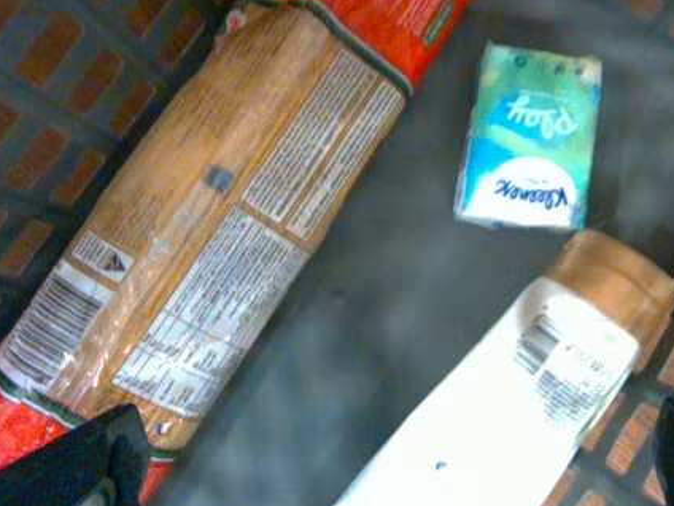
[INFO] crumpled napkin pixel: No crumpled napkin in this image.
[INFO] small green tissue pack pixel: x=528, y=136
[INFO] the tan cap distance from viewpoint: 0.18 meters.
